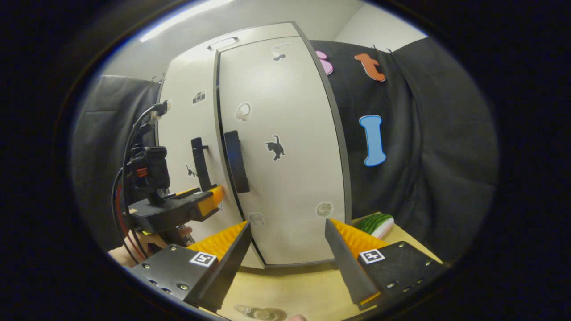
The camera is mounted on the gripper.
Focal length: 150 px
Q: I want to know how far the point at (279, 184) is from the camera.
(A) 65 centimetres
(B) 31 centimetres
A: (B)
Q: I want to know how far the point at (360, 205) is from the camera.
(A) 37 centimetres
(B) 72 centimetres
A: (B)
Q: I want to know how far the point at (305, 99) is from the camera.
(A) 28 centimetres
(B) 20 centimetres
(C) 10 centimetres
(D) 14 centimetres
A: (A)
Q: I want to know how far the point at (399, 221) is from the camera.
(A) 42 centimetres
(B) 124 centimetres
(C) 72 centimetres
A: (C)
